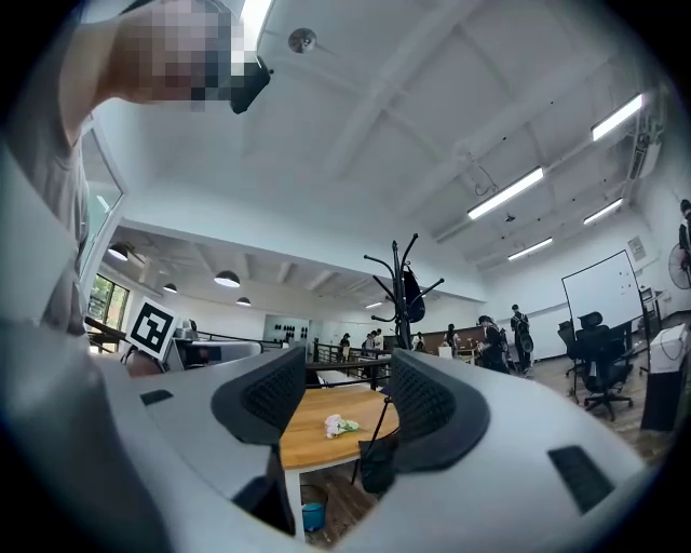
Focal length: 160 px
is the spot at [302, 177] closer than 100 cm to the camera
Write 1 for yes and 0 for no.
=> 0
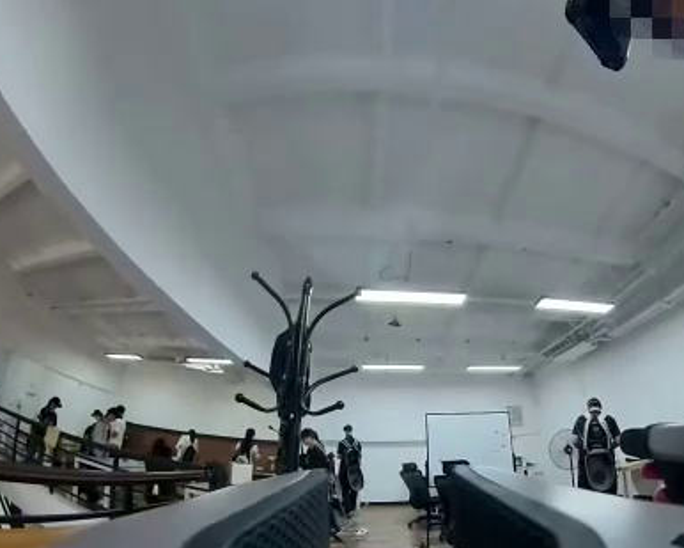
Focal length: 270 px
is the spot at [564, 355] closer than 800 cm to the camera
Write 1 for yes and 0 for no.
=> 1
